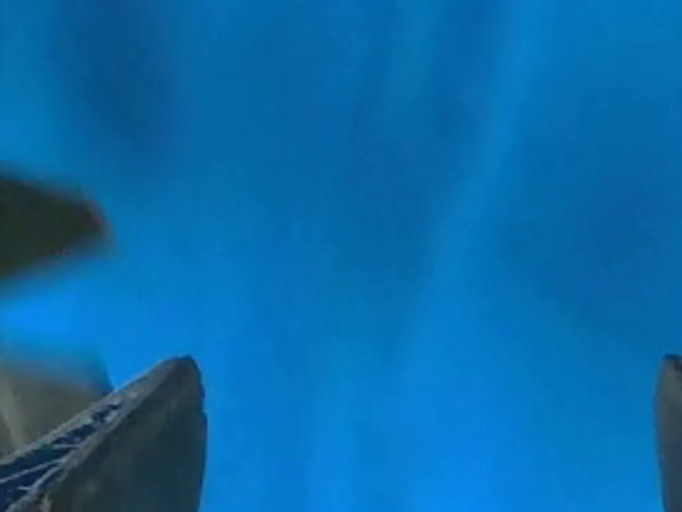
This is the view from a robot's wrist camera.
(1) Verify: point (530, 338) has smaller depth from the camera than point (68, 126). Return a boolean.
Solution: True
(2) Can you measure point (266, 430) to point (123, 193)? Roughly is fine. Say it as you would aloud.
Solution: Six centimetres
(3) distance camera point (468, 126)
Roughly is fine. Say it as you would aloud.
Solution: Nineteen centimetres
